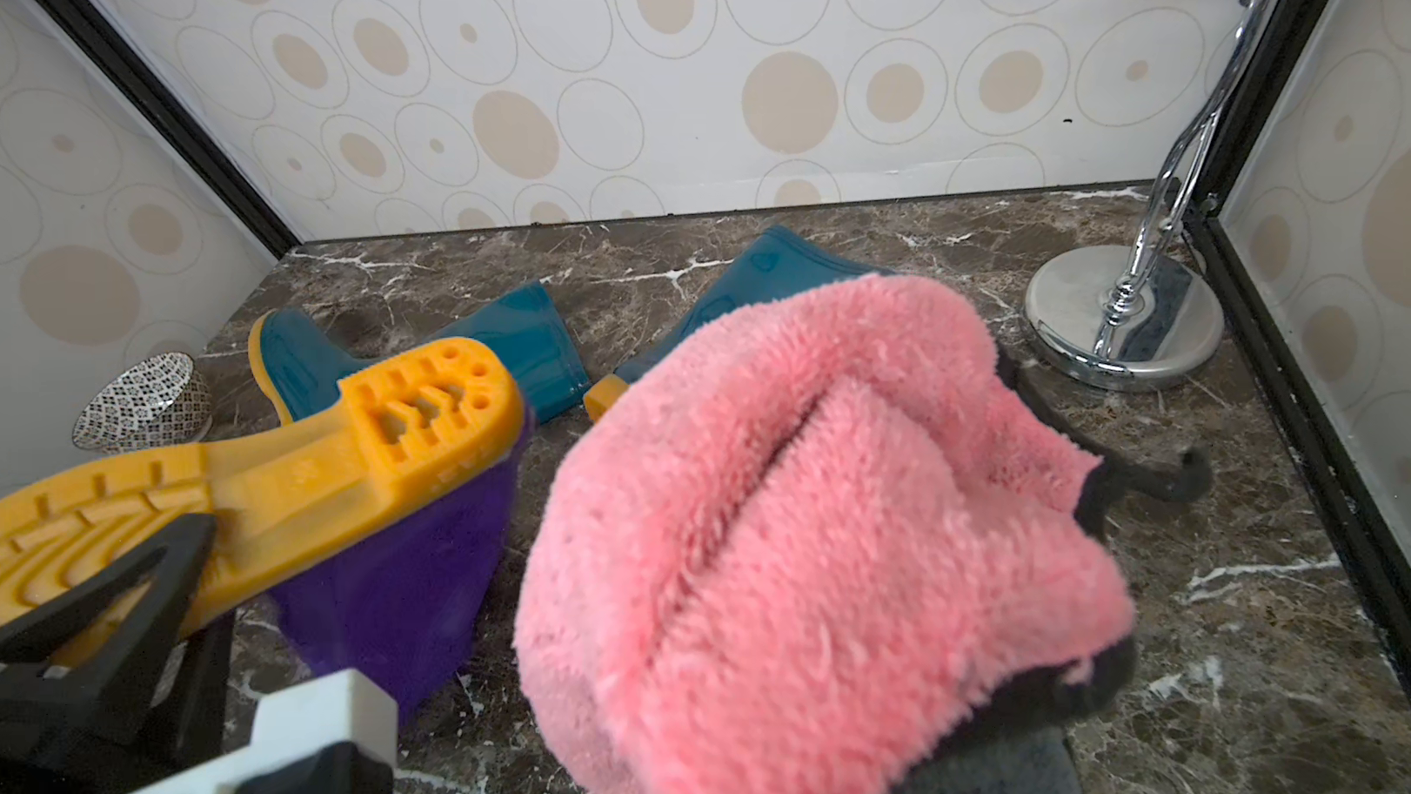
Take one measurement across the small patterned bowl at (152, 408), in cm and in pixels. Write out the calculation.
Physical span ~ 13.1 cm
Edge pixels: (79, 414), (208, 392)
Apparent span = sqrt((208 - 79)**2 + (414 - 392)**2) = 131 px
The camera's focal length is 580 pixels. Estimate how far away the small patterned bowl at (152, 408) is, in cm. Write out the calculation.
Depth = focal length * physical span / apparent span = 580 * 13.1 / 131 = 58.0 cm
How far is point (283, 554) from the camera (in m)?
0.228
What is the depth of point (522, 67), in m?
0.648
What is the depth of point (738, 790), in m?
0.057
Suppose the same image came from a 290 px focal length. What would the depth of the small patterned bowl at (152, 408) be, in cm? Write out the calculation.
Depth = focal length * physical span / apparent span = 290 * 13.1 / 131 = 29.0 cm
